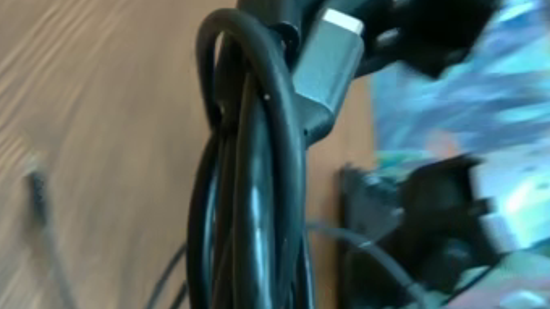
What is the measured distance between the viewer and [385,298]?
0.469m

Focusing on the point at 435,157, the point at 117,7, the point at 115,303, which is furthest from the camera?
the point at 435,157

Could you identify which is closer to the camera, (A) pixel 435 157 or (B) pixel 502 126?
(B) pixel 502 126

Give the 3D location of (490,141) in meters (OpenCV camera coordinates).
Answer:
(0.440, -0.026, 1.102)

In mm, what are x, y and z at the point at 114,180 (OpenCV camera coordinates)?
(-141, 23, 453)

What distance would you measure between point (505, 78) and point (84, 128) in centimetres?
80.4

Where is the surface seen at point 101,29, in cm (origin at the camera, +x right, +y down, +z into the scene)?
(-18.9, -13.5, 56.0)

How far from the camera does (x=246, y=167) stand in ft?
0.268

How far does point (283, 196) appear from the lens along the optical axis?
83 millimetres

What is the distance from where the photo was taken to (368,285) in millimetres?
480

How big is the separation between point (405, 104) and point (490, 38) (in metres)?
0.200

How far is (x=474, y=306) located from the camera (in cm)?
154.2

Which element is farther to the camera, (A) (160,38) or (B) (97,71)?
(A) (160,38)

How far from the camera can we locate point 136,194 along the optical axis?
457 millimetres

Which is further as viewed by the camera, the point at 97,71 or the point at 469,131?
the point at 469,131

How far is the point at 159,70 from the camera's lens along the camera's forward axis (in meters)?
0.568

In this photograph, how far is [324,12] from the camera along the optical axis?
16.7 cm

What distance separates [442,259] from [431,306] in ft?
0.194

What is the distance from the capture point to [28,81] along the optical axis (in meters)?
0.468

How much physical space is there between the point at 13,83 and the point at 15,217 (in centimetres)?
13.8

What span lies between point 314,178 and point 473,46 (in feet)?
1.264

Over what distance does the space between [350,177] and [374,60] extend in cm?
39.0

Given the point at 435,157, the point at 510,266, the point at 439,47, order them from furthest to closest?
the point at 510,266
the point at 435,157
the point at 439,47
